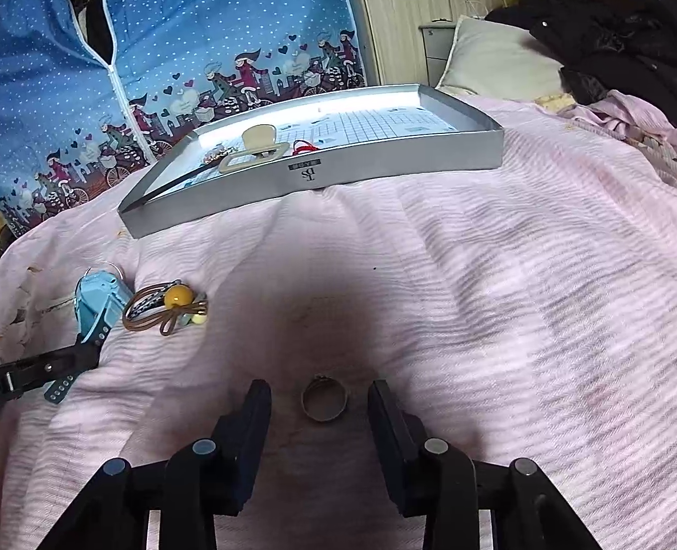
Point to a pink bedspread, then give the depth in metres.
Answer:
(500,272), 0.142 metres

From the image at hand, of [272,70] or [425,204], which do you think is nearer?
[425,204]

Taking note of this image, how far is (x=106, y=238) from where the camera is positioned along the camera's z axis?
0.273 meters

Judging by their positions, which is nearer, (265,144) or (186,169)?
(265,144)

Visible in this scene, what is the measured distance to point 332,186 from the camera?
234mm

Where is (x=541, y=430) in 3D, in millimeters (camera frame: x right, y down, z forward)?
(80, 56, 88)

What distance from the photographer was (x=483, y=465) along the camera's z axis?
67 millimetres

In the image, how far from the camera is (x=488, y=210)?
0.587 ft

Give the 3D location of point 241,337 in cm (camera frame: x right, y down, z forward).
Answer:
(-4.5, 2.8, 13.6)

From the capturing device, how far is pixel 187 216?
241 mm

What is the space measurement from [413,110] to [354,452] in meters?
0.407

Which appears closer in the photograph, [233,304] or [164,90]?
[233,304]

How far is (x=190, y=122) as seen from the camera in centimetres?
81.5

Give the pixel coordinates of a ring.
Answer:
[324,399]

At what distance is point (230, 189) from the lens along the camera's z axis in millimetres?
226

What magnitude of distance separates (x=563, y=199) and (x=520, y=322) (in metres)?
0.119

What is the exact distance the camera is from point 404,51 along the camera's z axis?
3.027ft

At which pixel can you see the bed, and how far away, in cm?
[550,313], 11.7 cm

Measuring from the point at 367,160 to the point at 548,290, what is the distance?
0.154 metres

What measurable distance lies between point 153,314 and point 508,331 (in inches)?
7.99
